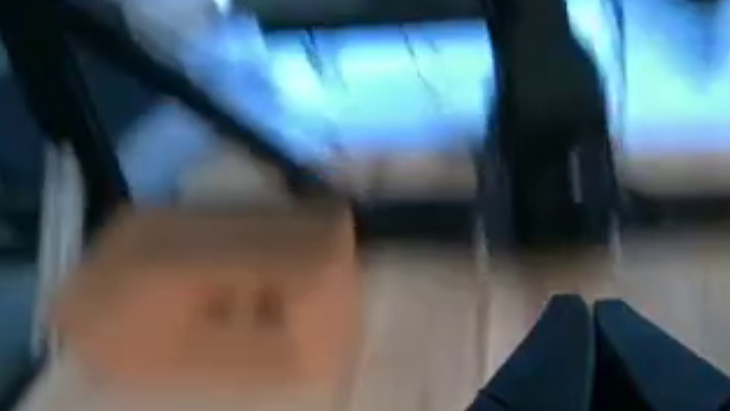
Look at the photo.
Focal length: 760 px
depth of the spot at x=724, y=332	49.8cm
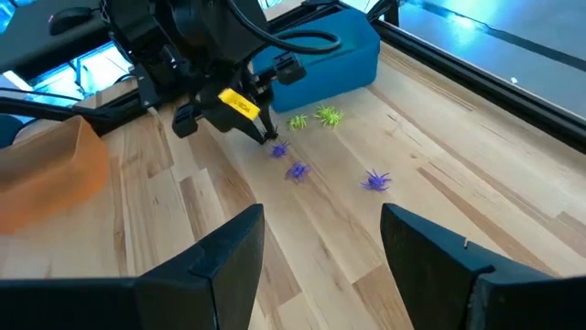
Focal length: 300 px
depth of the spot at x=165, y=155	47.3cm
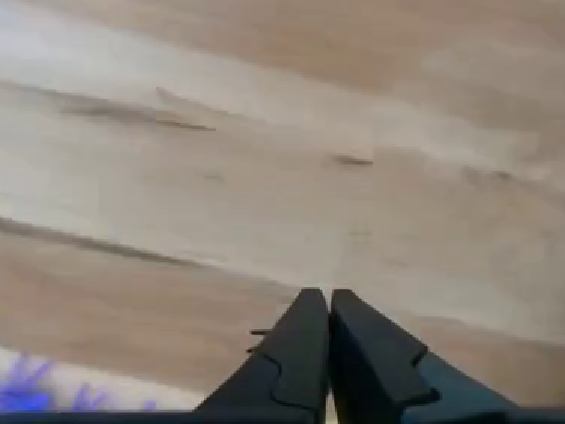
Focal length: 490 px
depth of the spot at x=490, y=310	13.6cm
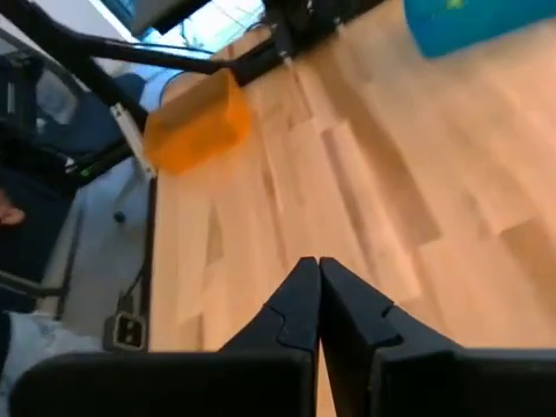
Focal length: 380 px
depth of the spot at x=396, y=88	51.8cm
